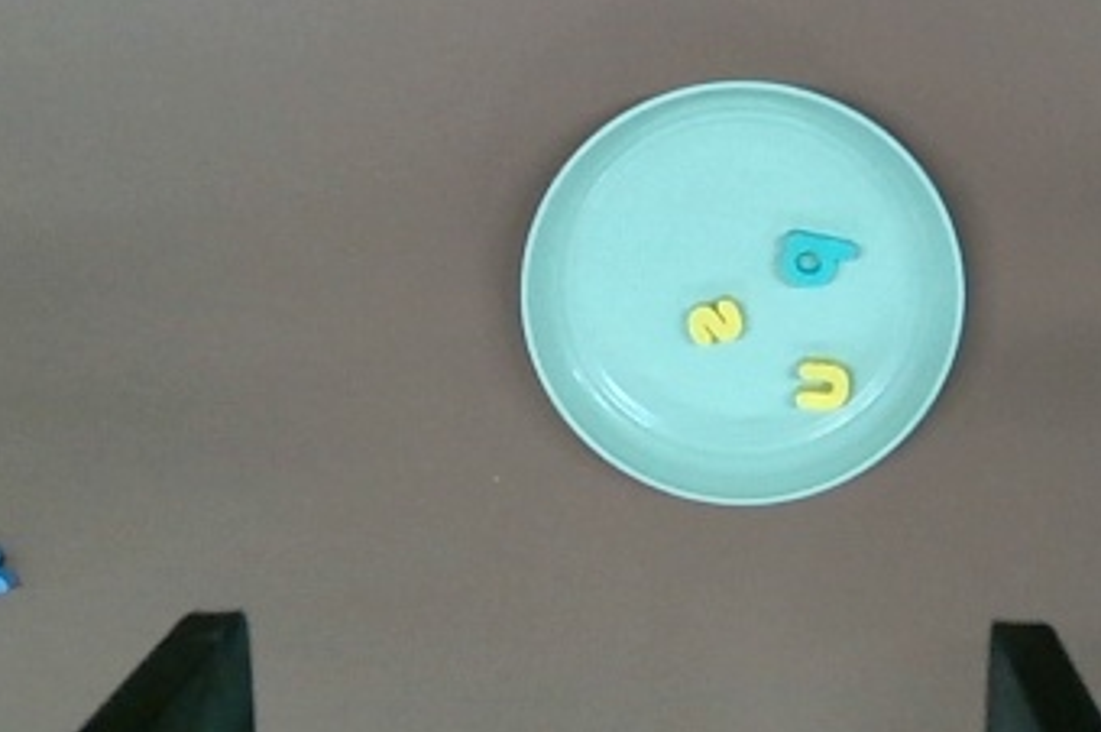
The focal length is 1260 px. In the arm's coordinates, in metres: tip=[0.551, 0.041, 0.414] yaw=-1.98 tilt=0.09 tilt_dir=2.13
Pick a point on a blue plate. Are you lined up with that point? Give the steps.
Blue plate: at (759, 195)
Spot straight below the gripper: (728, 151)
Error right in the picture ~ 0.014 m
Error up in the picture ~ -0.021 m
Picture right, in the arm's axes = (cos(yaw), sin(yaw)) = (cos(-1.98), sin(-1.98)) = (-0.398, -0.917)
Picture up, in the arm's axes = (-sin(yaw), cos(yaw)) = (0.917, -0.398)
Move = error right * picture right + error up * picture up = 0.014 * (-0.398, -0.917) + (-0.021) * (0.917, -0.398) = (-0.025, -0.004) m
Target = tip + move = (0.551, 0.041) + (-0.025, -0.004) = (0.526, 0.037) m
Distance to move = sqrt((-0.025)**2 + (-0.004)**2) = 0.025 m
Lined up (within 0.02 m)? 0.025 >= 0.02, so no
